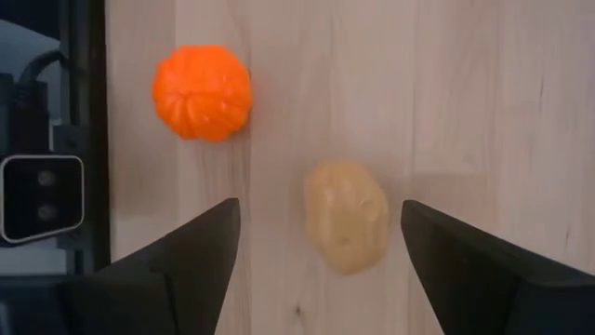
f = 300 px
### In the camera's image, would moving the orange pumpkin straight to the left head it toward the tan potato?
no

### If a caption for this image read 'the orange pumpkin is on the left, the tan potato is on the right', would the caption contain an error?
no

